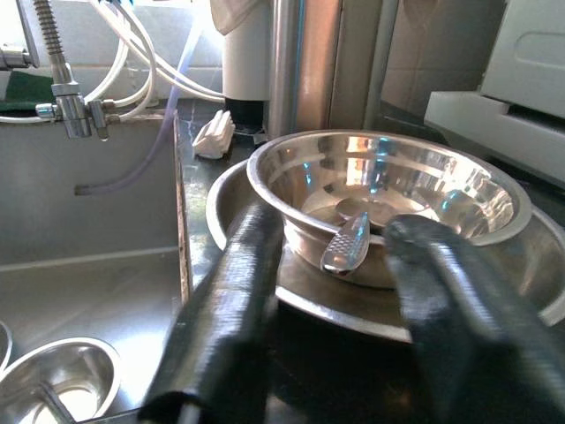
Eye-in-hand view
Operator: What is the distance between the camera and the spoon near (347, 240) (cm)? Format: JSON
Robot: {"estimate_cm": 14.4}
